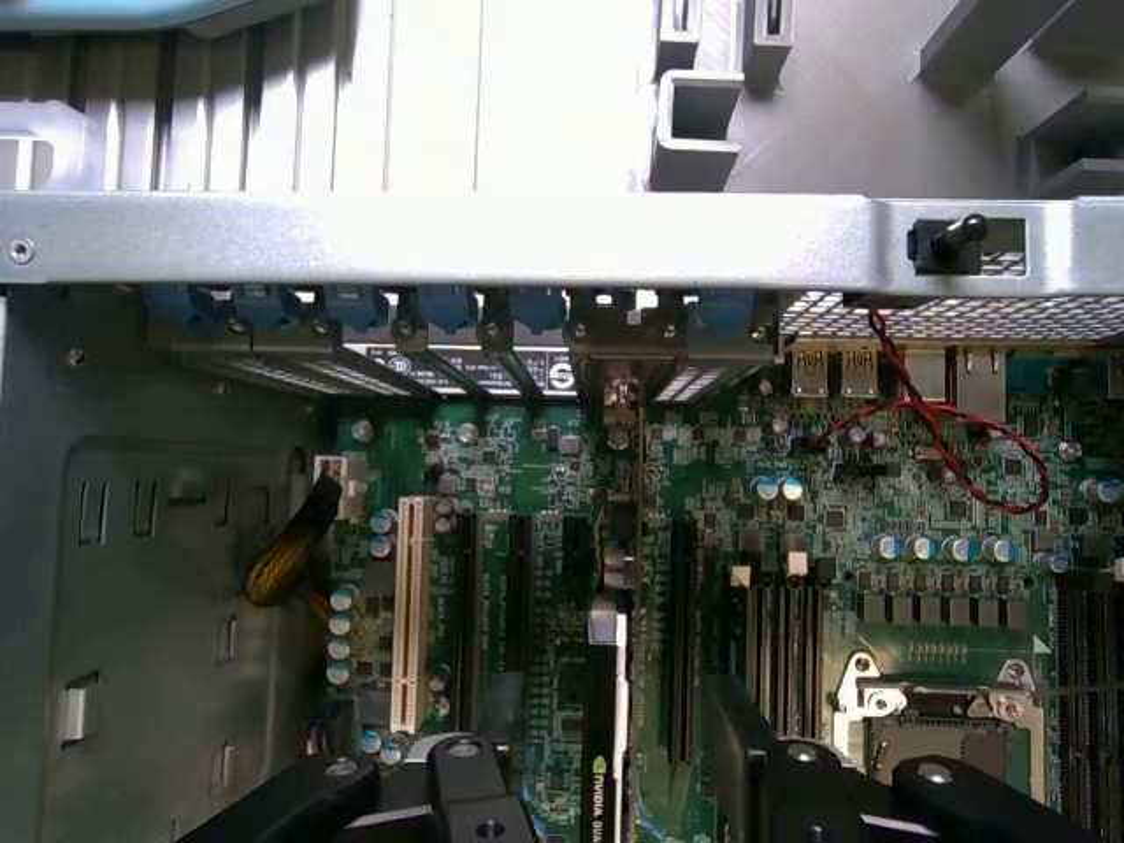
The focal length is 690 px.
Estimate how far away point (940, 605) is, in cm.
25.4
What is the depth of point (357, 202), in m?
0.121
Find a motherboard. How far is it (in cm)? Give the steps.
Pixel: (900, 619)
Endpoints: (328, 620), (1111, 591)
Size in pixels = √((1111 - 328)² + (620 - 591)²) = 784 px
Real size ≈ 28.7 cm
Depth = focal length · real size / size in pixels = 690 · 28.7 / 784 = 25.3 cm
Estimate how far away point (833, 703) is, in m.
0.256
